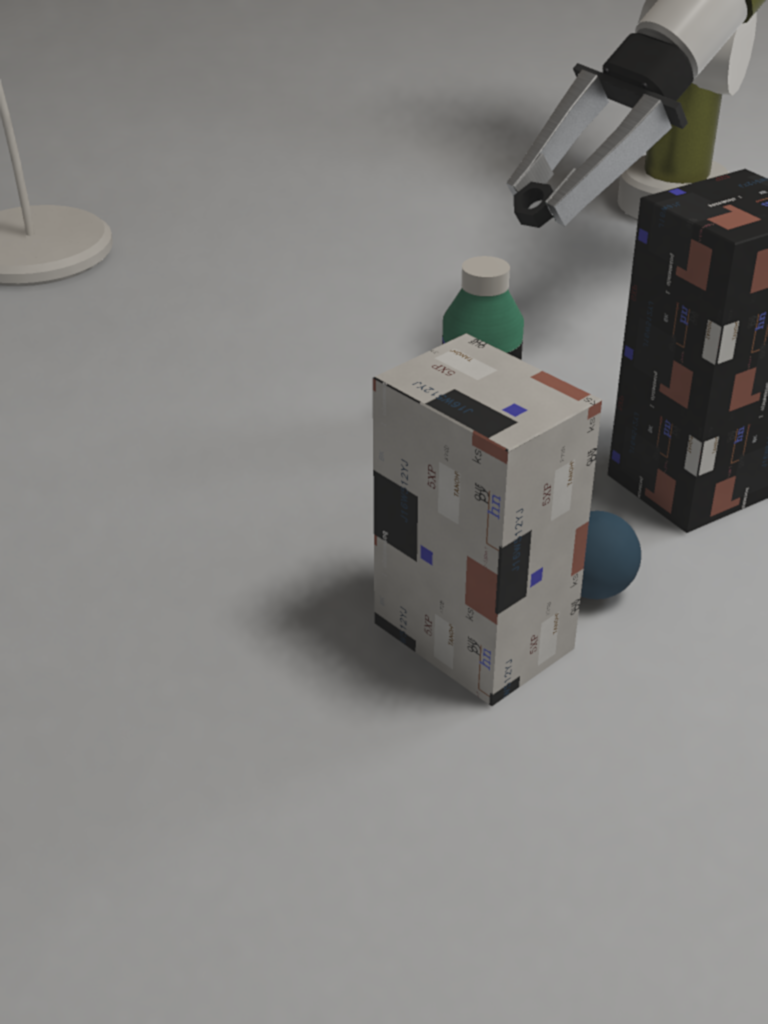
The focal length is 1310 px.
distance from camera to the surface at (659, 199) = 727mm
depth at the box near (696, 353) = 732mm
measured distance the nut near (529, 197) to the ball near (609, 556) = 287mm
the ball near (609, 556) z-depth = 710mm
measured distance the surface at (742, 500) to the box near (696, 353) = 119mm
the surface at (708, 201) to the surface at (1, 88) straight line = 596mm
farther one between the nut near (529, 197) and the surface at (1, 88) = the surface at (1, 88)
